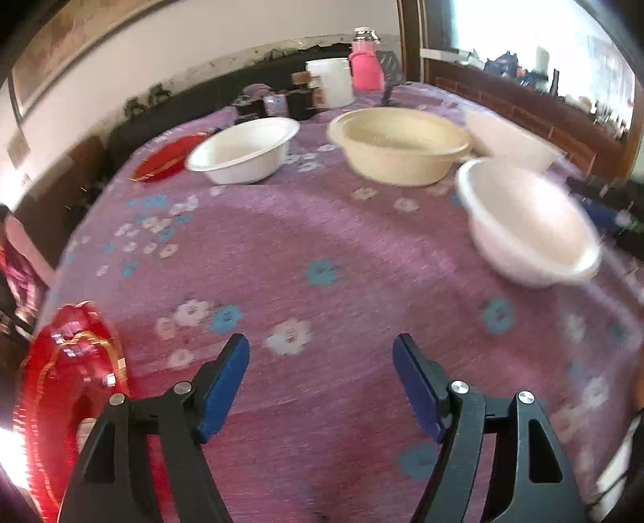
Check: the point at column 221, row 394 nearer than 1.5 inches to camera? Nope.
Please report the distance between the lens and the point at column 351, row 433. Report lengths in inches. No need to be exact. 4 inches.
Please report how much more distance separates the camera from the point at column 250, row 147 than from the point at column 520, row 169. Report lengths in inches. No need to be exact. 5 inches.
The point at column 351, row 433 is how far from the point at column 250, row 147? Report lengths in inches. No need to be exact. 13 inches.
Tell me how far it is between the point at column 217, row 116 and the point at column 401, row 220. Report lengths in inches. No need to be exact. 23 inches.
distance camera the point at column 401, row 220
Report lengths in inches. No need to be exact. 8 inches.
